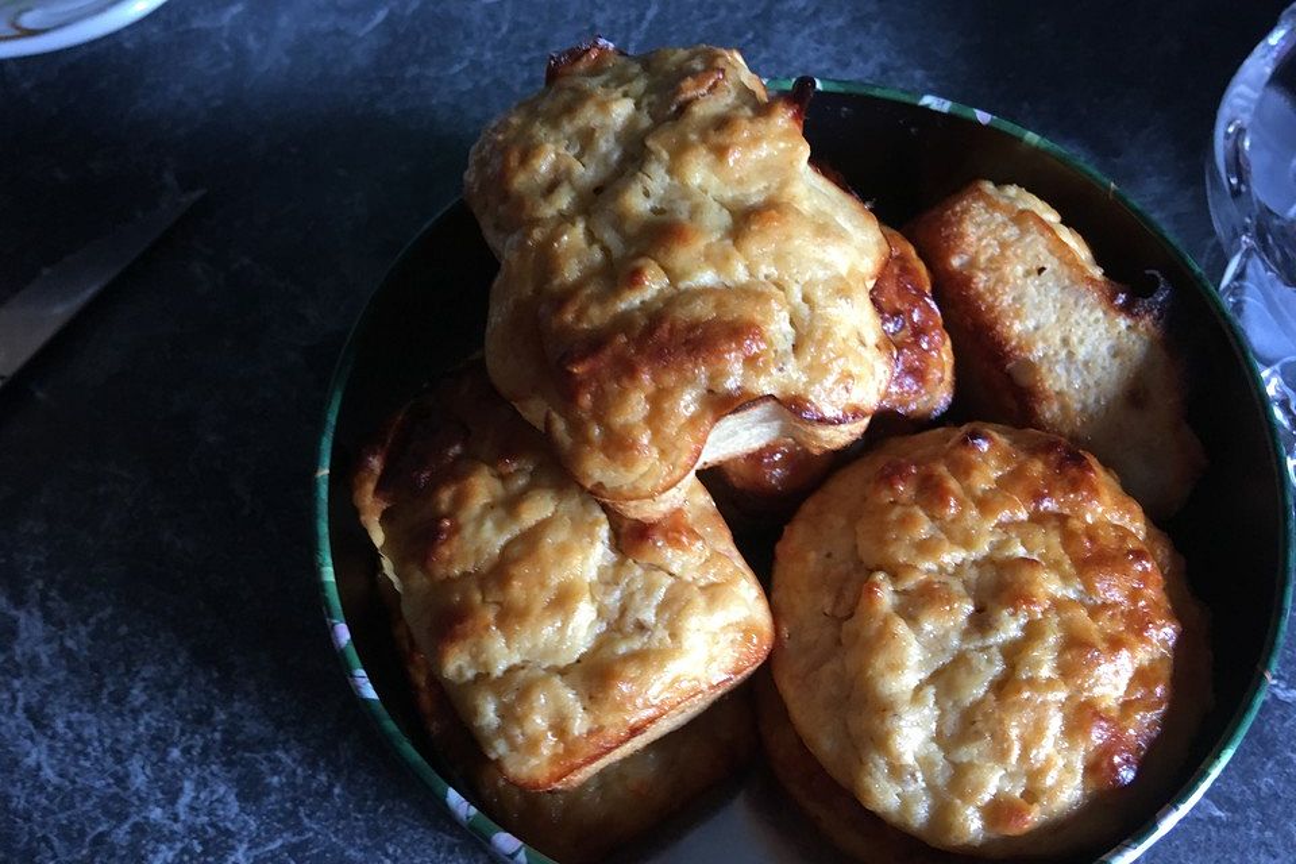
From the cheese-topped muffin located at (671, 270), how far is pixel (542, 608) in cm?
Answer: 6.3
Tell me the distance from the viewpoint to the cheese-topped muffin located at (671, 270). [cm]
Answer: 30.1
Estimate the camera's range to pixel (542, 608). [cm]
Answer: 31.3
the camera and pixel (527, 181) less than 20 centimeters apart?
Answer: no
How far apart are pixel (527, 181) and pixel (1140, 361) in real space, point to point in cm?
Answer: 12.4
